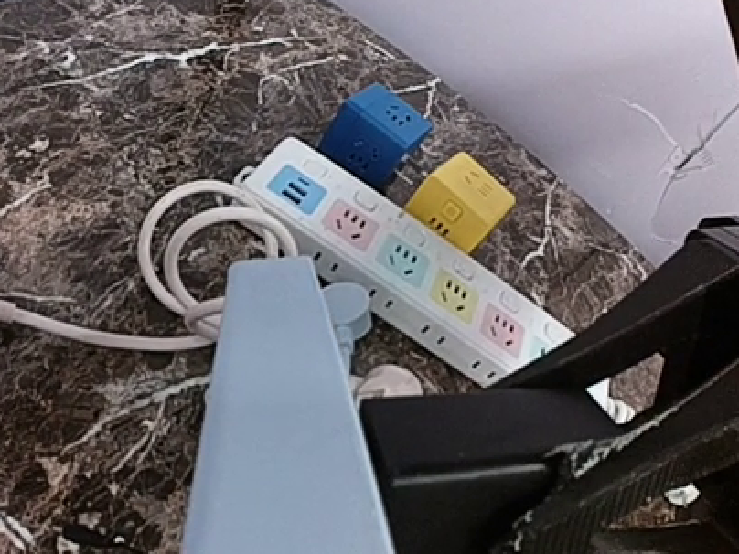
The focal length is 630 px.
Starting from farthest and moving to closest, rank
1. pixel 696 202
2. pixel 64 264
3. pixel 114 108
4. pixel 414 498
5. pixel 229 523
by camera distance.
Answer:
pixel 696 202, pixel 114 108, pixel 64 264, pixel 414 498, pixel 229 523

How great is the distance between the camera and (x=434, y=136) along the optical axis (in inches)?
23.82

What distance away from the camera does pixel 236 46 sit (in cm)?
54.3

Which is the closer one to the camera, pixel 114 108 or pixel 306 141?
pixel 114 108

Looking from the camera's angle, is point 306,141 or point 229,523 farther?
point 306,141

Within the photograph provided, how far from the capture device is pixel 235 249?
39.2 centimetres

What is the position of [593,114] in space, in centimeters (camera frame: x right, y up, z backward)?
(27.2, 19.5, -71.2)

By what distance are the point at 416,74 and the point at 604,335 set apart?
59.3cm

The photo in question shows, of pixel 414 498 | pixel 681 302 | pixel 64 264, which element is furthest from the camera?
pixel 64 264

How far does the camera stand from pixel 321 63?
0.595 metres

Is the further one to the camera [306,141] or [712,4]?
[712,4]

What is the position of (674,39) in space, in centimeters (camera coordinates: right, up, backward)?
(34.9, 26.8, -62.4)

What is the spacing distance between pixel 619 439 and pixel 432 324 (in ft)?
0.974

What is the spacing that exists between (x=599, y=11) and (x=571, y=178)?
0.211 meters

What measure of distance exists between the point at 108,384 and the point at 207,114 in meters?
0.246

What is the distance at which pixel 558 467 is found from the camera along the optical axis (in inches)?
4.10

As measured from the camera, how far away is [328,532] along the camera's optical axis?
0.075 metres

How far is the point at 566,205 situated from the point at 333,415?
602 millimetres

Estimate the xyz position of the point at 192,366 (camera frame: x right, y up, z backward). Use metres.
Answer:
(-0.095, -0.048, -0.326)

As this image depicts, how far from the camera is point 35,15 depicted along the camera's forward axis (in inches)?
17.49

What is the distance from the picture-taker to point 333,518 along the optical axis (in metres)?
0.078

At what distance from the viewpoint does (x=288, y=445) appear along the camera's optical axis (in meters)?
0.095
